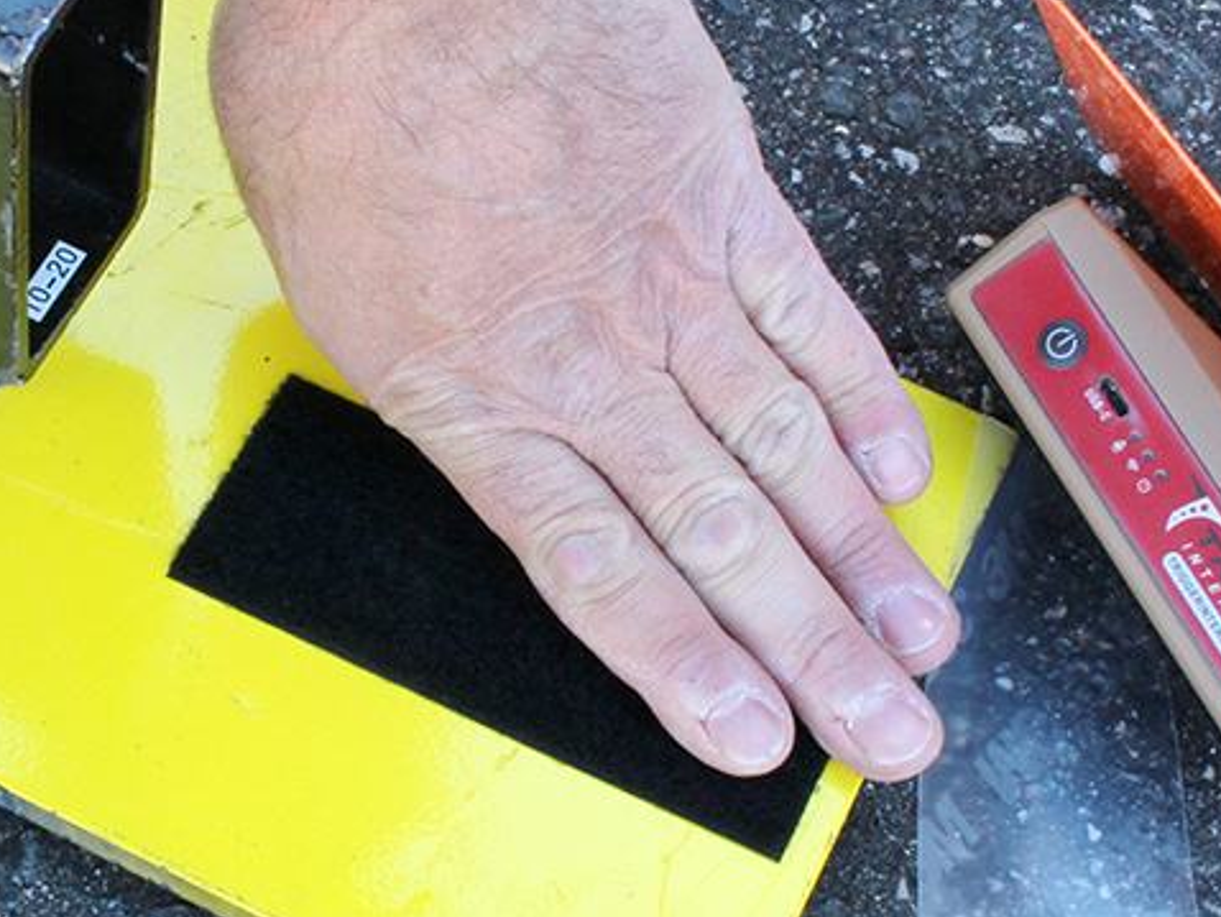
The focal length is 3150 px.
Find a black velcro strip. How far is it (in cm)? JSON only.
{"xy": [445, 609], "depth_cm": 57.1}
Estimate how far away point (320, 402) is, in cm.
58.6
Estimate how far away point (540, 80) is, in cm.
57.3
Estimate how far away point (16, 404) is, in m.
0.580
